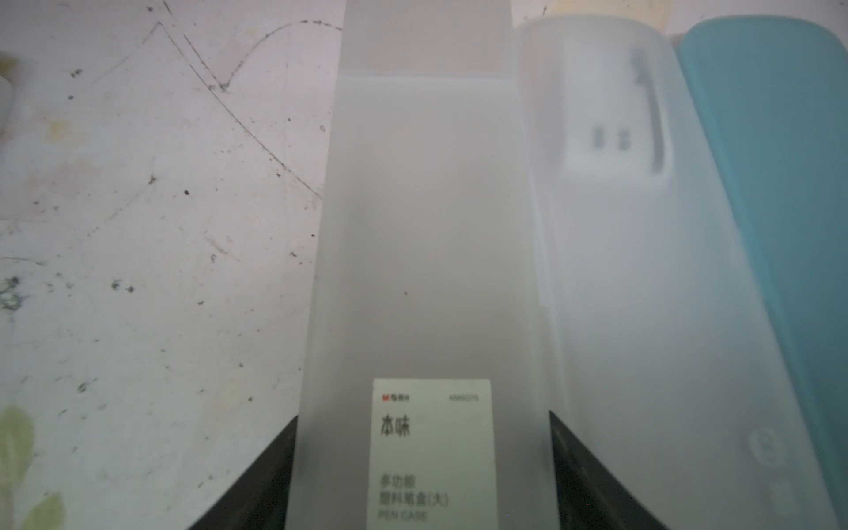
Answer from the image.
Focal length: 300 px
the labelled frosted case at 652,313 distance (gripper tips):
0.084 metres
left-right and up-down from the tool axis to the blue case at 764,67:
0.153 metres right and 0.100 metres up
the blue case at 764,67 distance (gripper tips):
0.205 metres
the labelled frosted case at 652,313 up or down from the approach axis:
up
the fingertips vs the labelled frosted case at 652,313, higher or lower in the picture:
lower
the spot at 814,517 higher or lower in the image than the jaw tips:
lower
